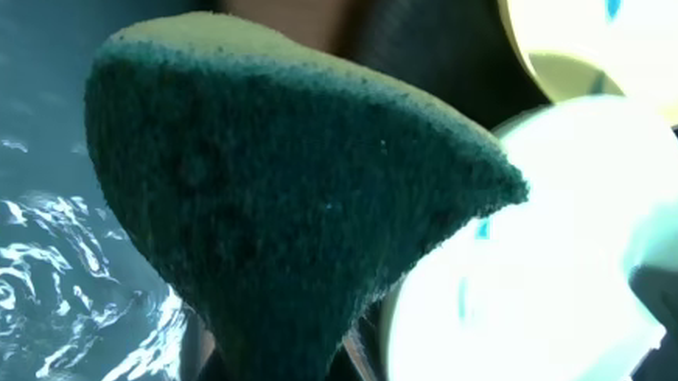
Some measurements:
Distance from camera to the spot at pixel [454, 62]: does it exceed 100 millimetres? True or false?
true
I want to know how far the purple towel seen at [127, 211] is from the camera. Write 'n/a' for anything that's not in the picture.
n/a
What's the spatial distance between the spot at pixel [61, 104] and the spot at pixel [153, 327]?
around 101 millimetres
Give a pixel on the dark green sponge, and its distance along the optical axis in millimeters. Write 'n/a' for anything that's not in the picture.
[276, 187], 62 millimetres
